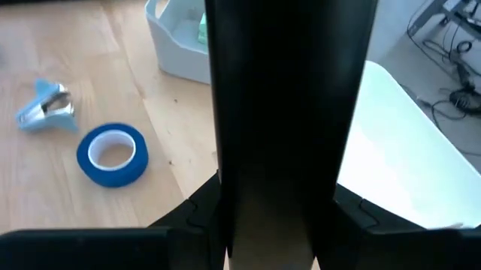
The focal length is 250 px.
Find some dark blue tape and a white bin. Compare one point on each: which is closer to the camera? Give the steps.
Dark blue tape: pixel (117, 178), depth ≈ 22.5 cm
White bin: pixel (183, 56), depth ≈ 28.1 cm
Compare the depths: 22.5 < 28.1
Closer to the camera: dark blue tape
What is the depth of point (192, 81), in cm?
32.8
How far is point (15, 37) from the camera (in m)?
0.307
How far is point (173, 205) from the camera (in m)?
0.241
